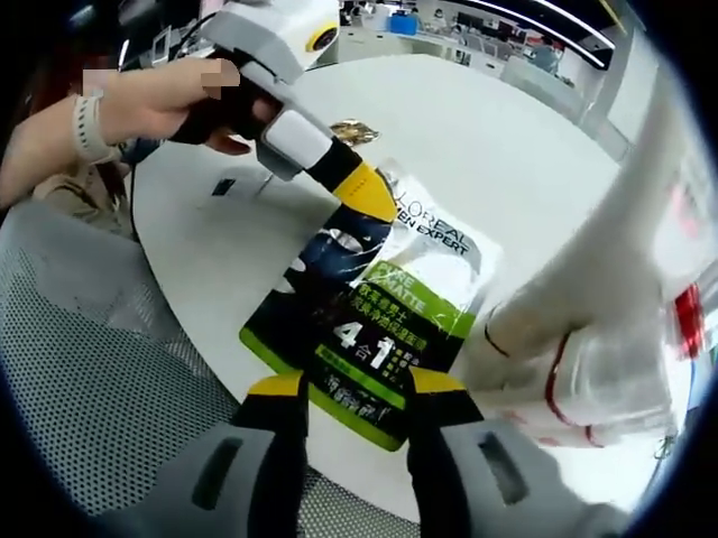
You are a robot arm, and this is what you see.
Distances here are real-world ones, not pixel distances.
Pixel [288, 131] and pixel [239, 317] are 0.115 meters apart.
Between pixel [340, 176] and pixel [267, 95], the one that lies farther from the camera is pixel [340, 176].
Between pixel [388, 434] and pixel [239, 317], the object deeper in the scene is pixel [239, 317].
